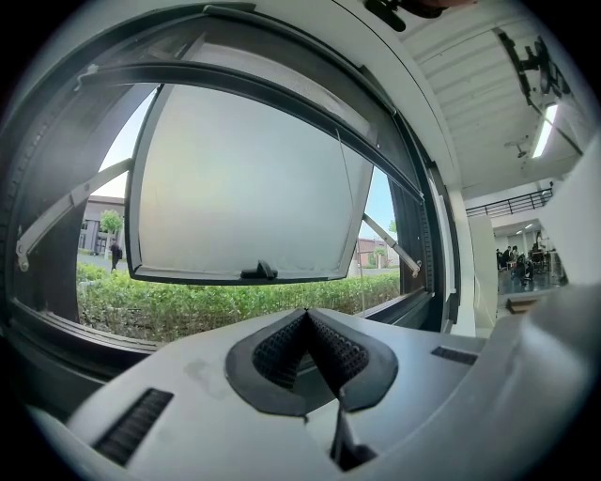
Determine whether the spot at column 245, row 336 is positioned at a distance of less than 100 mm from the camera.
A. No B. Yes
B

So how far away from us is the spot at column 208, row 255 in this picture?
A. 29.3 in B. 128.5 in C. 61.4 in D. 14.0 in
D

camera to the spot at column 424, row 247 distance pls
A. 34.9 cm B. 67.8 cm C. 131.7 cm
A

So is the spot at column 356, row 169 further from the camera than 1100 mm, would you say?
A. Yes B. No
B

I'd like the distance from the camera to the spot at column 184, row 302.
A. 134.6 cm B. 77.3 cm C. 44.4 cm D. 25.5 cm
B

